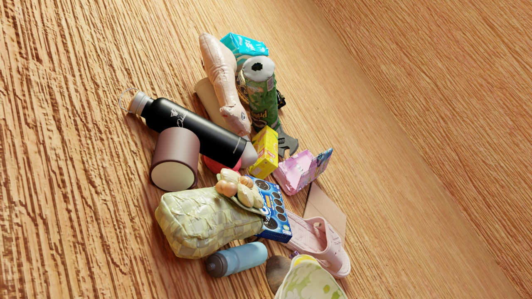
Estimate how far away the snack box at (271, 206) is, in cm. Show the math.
Edge pixels: (246, 175), (287, 242)
Actual size across the view ≈ 15.2 cm
Apparent size = √((287 − 246)² + (242 − 175)²) = 79 px
Focal length ≈ 380 px
Depth = focal length × actual size ÷ apparent size = 380 × 15.2 ÷ 79 = 73.1 cm
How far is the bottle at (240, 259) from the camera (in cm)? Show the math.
Edge pixels: (206, 269), (267, 249)
Actual size across the view ≈ 10.3 cm
Apparent size = √((267 − 206)² + (269 − 249)²) = 64 px
Depth = focal length × actual size ÷ apparent size = 380 × 10.3 ÷ 64 = 61.2 cm
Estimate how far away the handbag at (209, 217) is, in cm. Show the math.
Edge pixels: (157, 221), (264, 221)
Actual size across the view ≈ 16.7 cm
Apparent size = 264 − 157 = 107 px
Depth = focal length × actual size ÷ apparent size = 380 × 16.7 ÷ 107 = 59.3 cm
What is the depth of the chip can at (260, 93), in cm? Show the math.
Edge pixels: (253, 56), (259, 130)
Actual size across the view ≈ 17.5 cm
Apparent size = √((259 − 253)² + (130 − 56)²) = 74 px
Depth = focal length × actual size ÷ apparent size = 380 × 17.5 ÷ 74 = 89.9 cm
